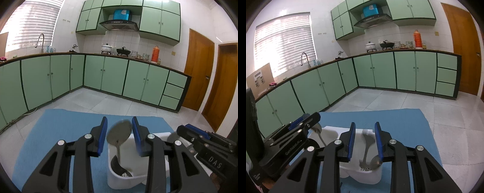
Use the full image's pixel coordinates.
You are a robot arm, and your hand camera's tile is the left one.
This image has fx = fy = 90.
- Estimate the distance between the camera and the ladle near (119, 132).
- About 0.10 m
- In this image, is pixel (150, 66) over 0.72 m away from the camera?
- Yes
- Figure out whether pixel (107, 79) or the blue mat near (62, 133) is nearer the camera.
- The blue mat near (62, 133)
